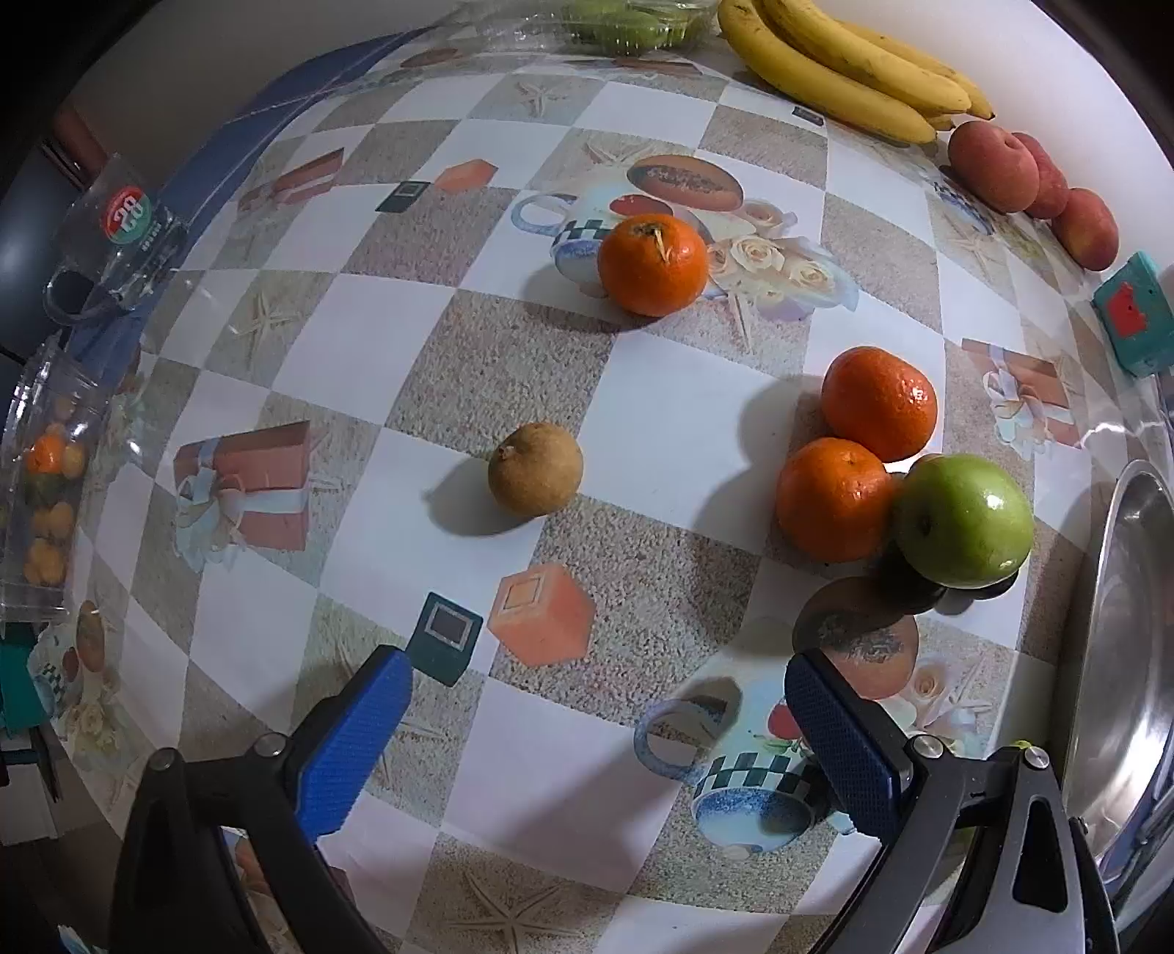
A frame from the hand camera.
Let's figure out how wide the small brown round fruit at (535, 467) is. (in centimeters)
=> Roughly 2.6 cm
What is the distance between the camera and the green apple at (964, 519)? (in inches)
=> Roughly 3.1 in
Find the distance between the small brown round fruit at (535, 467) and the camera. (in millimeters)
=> Roughly 115 mm
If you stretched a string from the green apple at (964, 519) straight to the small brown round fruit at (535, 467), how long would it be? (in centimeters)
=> Roughly 10.8 cm
